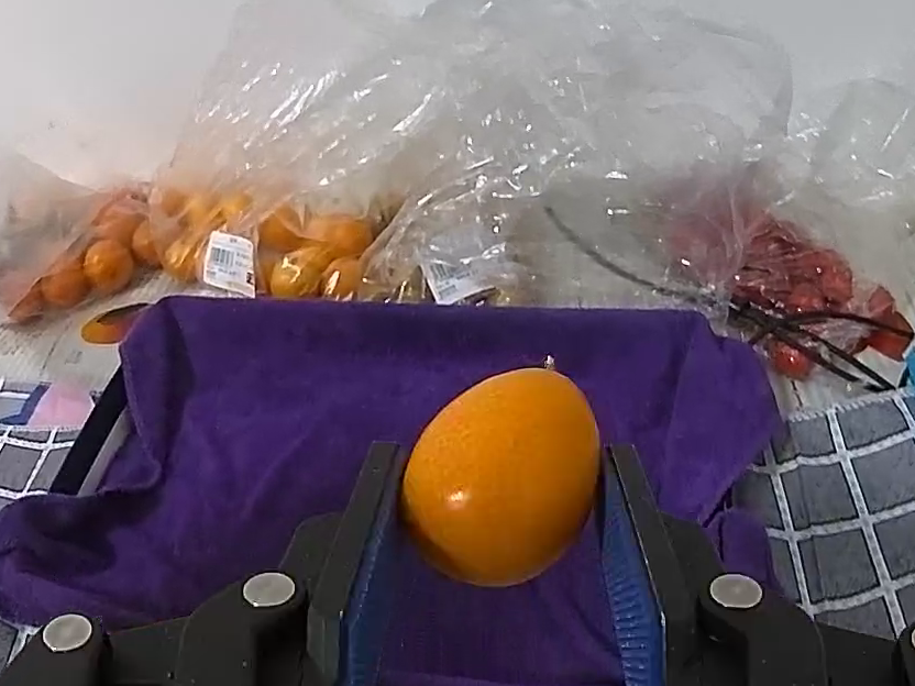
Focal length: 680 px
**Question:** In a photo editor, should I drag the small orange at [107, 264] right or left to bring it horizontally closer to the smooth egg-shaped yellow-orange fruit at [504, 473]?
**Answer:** right

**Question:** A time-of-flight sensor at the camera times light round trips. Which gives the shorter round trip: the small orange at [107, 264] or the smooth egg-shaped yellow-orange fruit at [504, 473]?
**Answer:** the smooth egg-shaped yellow-orange fruit

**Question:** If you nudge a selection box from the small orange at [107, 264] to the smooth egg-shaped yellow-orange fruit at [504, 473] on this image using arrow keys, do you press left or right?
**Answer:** right

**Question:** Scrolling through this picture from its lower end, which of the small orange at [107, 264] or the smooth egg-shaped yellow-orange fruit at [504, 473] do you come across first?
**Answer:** the smooth egg-shaped yellow-orange fruit

